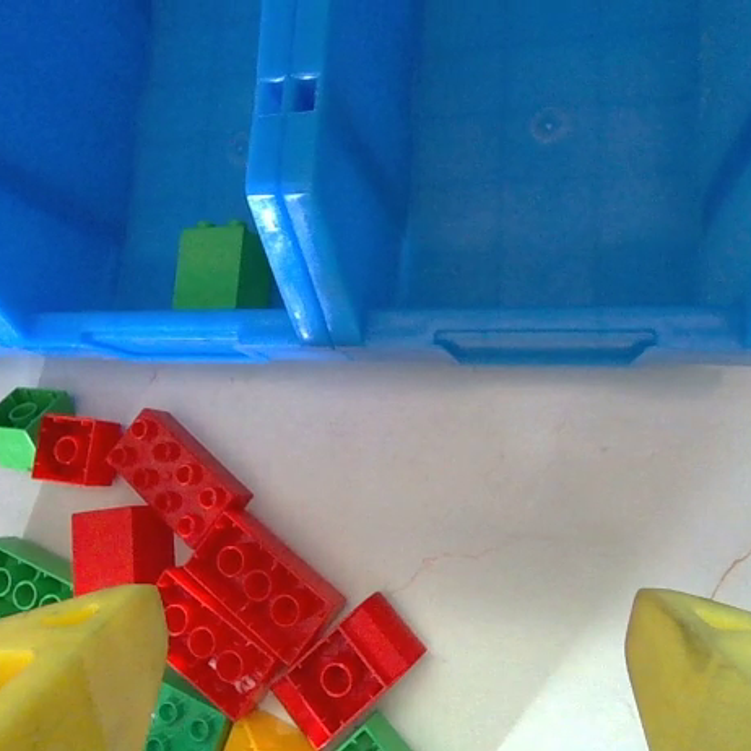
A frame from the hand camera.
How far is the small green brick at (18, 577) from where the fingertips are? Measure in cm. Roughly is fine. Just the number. 28
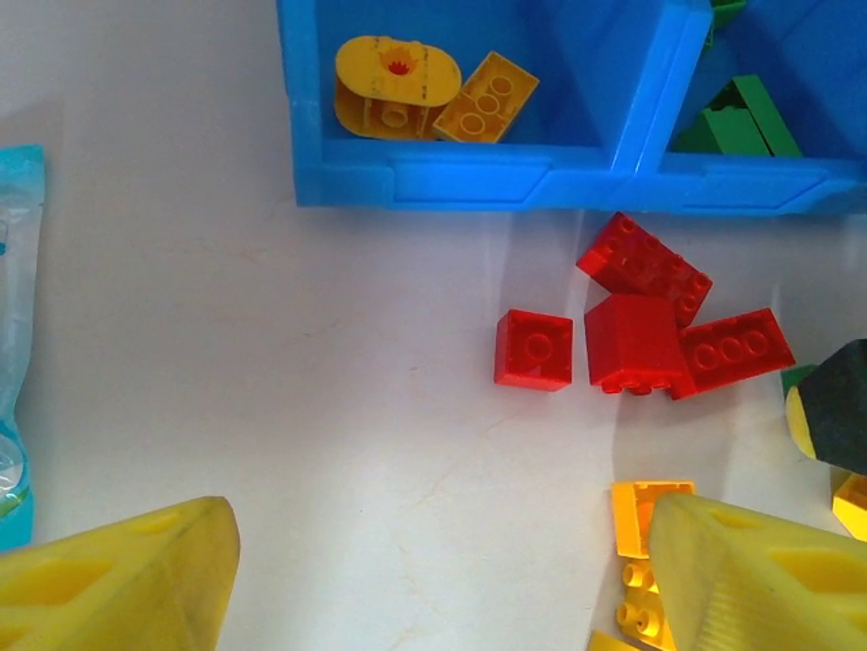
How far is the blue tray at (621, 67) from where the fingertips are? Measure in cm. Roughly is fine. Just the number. 22
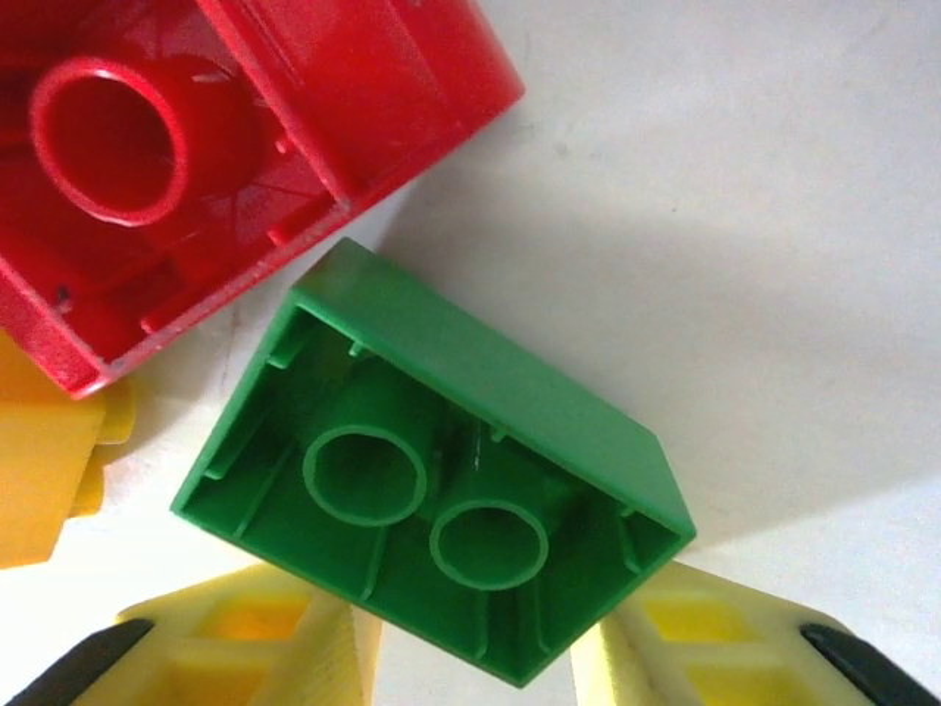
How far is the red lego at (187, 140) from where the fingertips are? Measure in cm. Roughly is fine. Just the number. 7
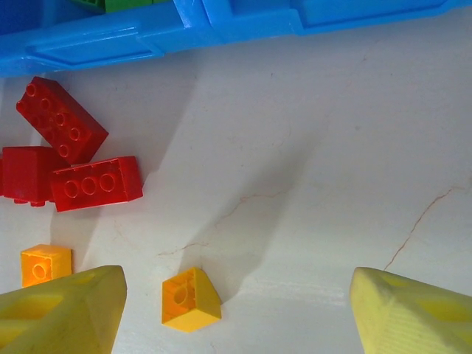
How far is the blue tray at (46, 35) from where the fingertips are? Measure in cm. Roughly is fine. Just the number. 17
